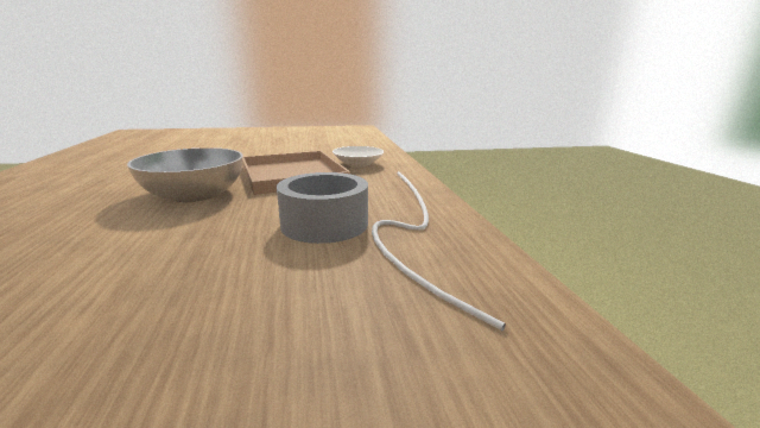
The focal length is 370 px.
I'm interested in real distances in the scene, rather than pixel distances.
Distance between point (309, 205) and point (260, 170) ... 30 cm
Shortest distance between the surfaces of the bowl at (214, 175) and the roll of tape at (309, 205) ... 10 cm
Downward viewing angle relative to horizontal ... 22°
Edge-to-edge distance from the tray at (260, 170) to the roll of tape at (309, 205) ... 9 cm
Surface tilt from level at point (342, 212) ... 90°
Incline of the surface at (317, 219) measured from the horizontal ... 90°
